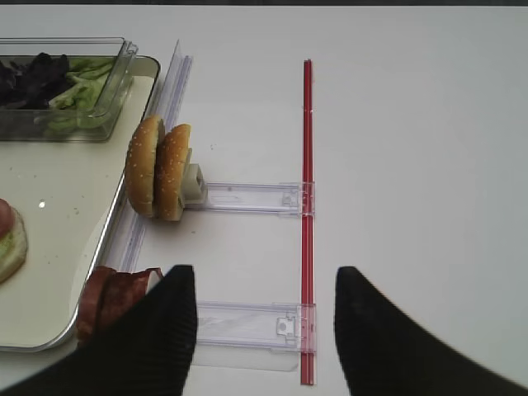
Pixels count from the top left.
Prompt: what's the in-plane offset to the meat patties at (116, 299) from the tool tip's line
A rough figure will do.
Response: 107 mm left, 110 mm down

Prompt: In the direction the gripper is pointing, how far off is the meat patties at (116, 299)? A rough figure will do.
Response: approx. 144 mm

